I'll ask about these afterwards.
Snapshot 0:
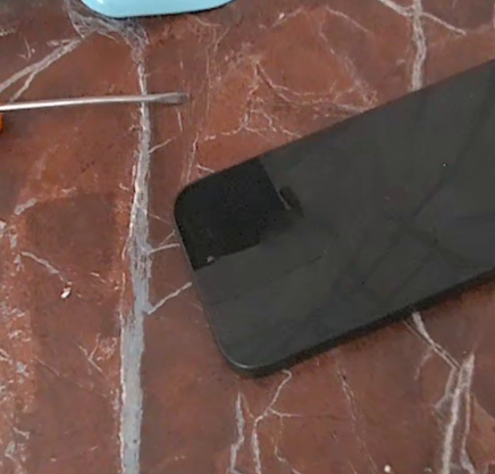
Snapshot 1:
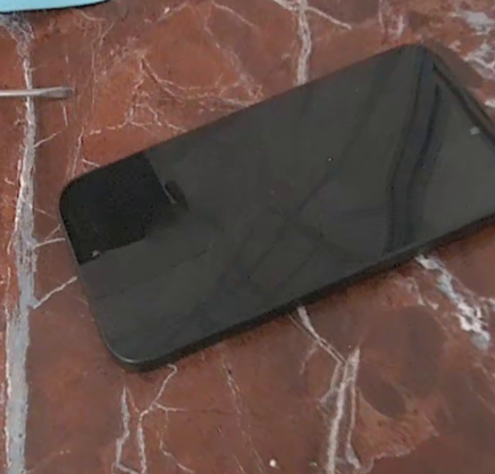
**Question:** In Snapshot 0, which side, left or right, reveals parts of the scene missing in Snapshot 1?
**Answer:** left

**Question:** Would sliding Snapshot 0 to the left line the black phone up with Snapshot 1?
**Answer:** yes

